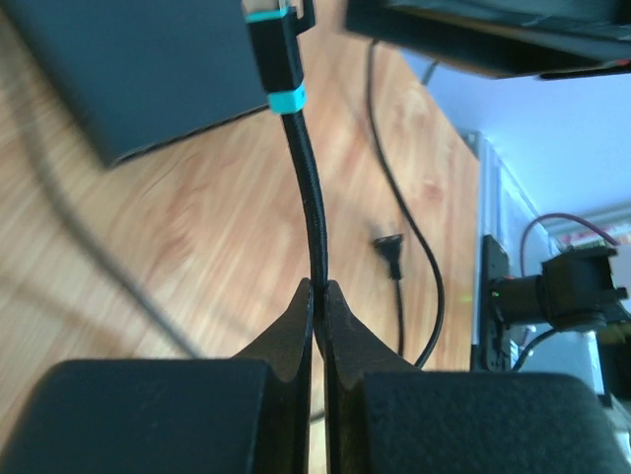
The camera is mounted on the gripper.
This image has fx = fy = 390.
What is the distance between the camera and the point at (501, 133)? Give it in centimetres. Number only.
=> 66.3
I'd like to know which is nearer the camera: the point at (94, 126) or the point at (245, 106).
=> point at (94, 126)
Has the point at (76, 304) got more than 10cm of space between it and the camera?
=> Yes.
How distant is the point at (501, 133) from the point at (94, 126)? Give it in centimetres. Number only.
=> 64.8
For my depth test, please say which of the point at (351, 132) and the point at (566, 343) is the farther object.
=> point at (566, 343)
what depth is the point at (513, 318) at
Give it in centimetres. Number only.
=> 48.6
